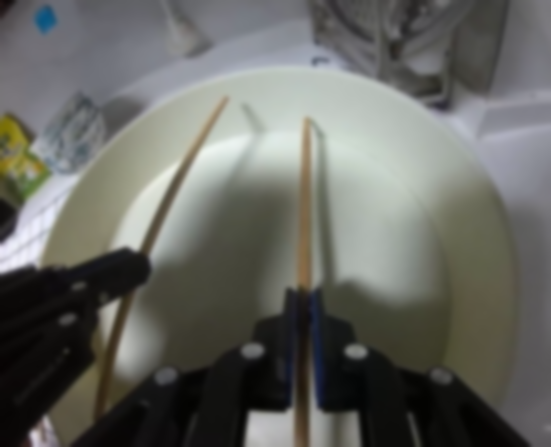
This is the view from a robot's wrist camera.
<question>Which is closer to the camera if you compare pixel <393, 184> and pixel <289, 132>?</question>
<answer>pixel <393, 184></answer>
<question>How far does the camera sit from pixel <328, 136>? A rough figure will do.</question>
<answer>0.20 metres</answer>
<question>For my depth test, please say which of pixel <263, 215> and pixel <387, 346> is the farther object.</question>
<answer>pixel <263, 215></answer>
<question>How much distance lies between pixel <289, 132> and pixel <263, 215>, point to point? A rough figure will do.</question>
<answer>0.08 metres</answer>
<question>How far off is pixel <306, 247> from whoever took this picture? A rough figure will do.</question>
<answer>0.14 metres</answer>
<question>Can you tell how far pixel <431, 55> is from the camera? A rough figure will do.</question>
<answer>0.14 metres</answer>
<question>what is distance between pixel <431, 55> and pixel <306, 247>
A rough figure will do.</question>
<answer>0.16 metres</answer>
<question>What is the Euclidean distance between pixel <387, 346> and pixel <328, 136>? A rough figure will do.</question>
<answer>0.15 metres</answer>
